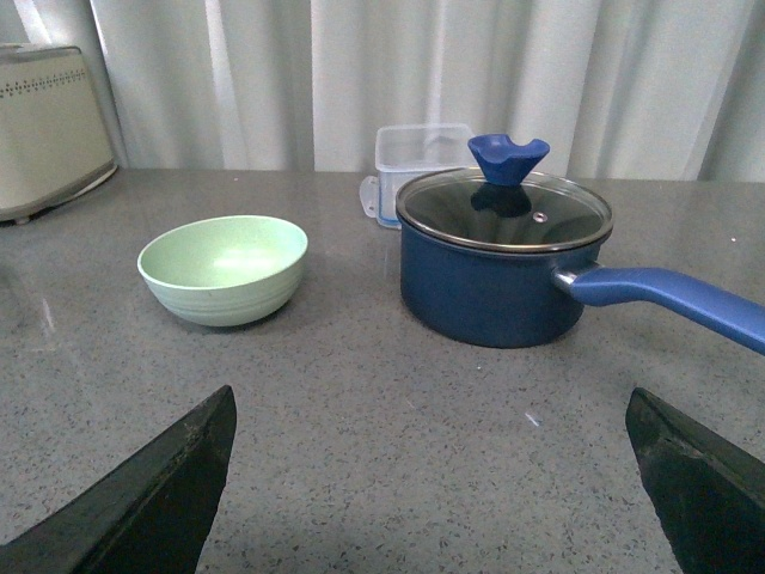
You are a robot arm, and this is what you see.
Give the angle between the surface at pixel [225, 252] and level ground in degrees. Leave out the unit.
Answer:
61
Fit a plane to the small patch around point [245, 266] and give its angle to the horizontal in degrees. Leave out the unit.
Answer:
43
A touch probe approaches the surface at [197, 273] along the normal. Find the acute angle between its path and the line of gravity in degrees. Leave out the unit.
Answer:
54
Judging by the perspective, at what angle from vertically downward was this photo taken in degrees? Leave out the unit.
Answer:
60
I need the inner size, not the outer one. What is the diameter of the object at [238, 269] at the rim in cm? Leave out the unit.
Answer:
12.5
